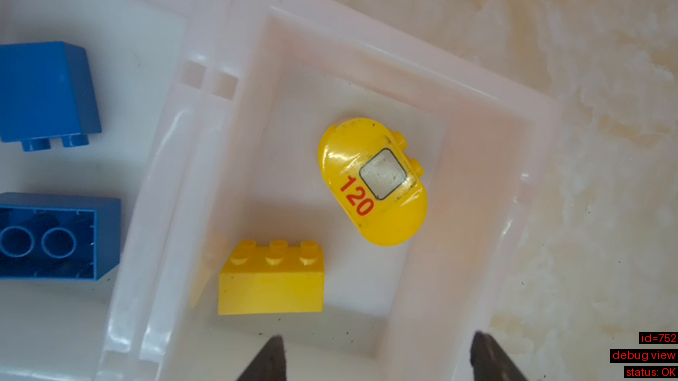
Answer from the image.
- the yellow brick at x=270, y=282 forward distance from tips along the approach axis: 5.5 centimetres
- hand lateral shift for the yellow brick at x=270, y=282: left 4.9 centimetres
